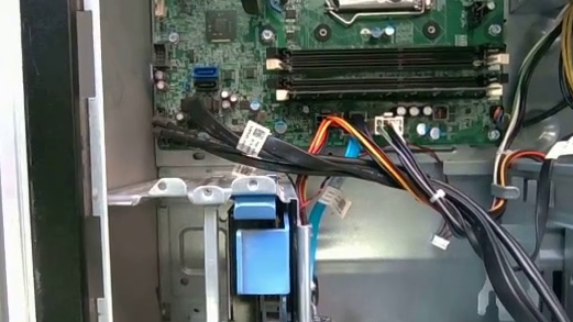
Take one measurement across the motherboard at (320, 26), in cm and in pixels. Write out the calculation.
Actual size ≈ 24.4 cm
Edges: (153, 26), (504, 26)
Apparent size = 504 - 153 = 351 px
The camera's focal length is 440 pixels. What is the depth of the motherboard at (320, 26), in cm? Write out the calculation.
Depth = focal length × actual size / apparent size = 440 × 24.4 / 351 = 30.6 cm
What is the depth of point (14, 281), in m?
0.34
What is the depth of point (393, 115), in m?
0.30
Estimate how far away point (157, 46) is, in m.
0.30
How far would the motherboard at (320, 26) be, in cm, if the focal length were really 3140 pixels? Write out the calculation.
Depth = focal length × actual size / apparent size = 3140 × 24.4 / 351 = 218.3 cm
